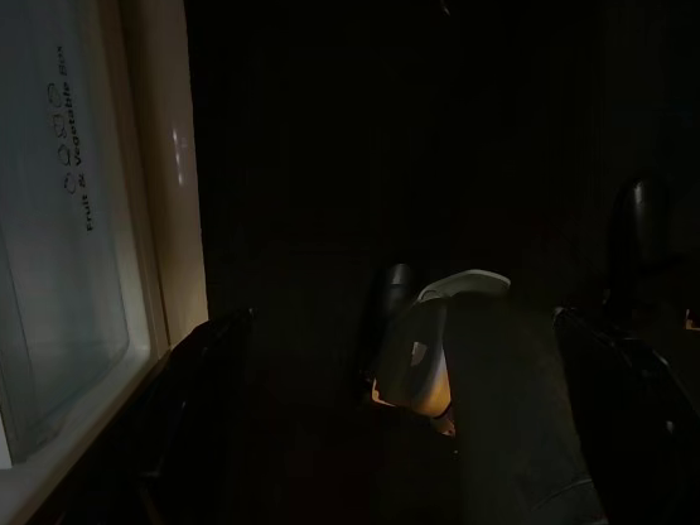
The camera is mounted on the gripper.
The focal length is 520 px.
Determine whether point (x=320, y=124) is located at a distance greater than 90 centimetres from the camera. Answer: no
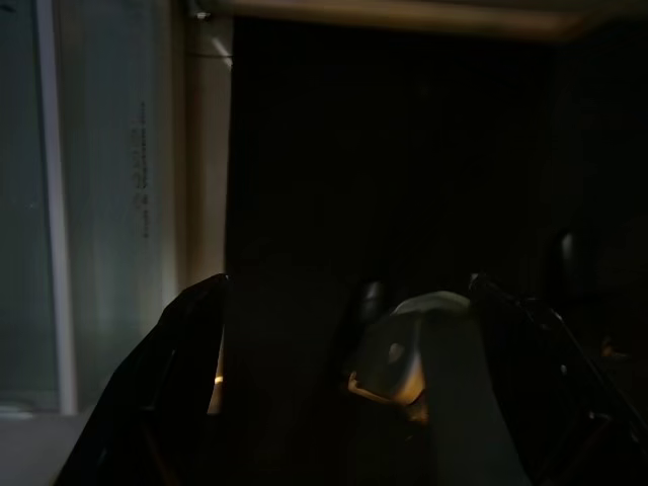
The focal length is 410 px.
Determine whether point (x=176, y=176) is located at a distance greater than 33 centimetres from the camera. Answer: yes
